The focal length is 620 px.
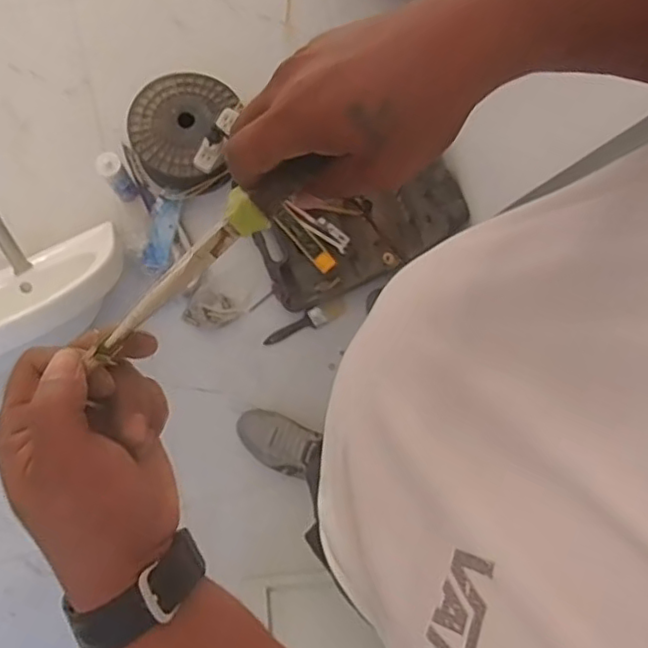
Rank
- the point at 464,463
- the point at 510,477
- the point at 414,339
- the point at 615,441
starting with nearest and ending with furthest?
the point at 615,441, the point at 510,477, the point at 464,463, the point at 414,339

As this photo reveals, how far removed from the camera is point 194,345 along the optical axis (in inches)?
54.64

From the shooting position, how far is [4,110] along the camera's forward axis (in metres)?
1.45

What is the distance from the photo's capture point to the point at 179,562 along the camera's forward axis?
32.2 cm

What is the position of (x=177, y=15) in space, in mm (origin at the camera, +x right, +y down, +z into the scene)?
(-378, -796, 1507)

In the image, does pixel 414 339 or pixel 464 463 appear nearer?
pixel 464 463

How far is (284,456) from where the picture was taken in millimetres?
1359

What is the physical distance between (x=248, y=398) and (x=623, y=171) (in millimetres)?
1192

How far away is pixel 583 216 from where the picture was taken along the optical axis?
316 mm

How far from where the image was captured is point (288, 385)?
1.46 m

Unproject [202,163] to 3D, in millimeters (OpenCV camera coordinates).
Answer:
(-260, -345, 1286)

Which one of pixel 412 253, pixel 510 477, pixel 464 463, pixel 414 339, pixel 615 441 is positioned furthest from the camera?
pixel 412 253

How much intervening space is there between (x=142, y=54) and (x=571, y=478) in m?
1.56

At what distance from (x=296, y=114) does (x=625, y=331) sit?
166 mm

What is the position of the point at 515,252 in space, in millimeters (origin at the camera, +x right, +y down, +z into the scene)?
(104, -41, 343)

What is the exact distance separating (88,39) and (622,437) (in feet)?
5.39

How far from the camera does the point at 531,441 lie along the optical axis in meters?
0.26

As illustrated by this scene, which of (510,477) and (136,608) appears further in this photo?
(136,608)

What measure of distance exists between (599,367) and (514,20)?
154 mm

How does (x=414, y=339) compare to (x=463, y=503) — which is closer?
(x=463, y=503)

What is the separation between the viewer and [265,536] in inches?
56.25

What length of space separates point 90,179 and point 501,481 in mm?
1376

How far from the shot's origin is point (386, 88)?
271 millimetres
